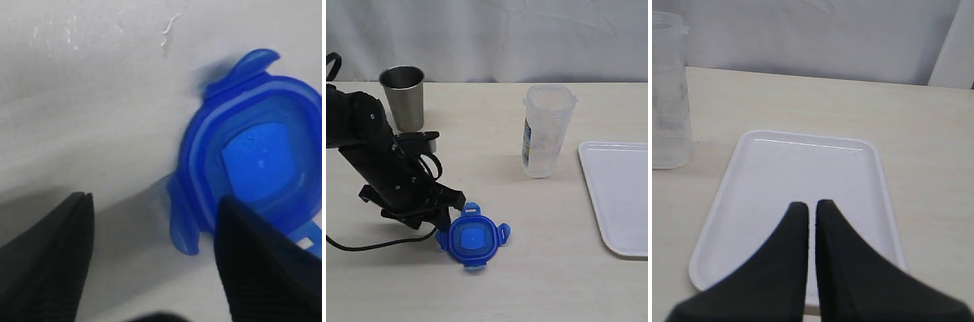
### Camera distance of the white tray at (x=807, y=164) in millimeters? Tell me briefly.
453 mm from the camera.

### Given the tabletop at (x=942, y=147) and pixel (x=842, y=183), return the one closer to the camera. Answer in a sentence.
Pixel (x=842, y=183) is nearer.

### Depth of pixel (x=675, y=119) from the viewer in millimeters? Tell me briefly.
384 mm or so.

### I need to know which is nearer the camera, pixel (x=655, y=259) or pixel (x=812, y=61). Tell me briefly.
Pixel (x=655, y=259), by the look of it.

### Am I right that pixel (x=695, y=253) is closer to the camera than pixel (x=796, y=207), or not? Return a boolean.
false

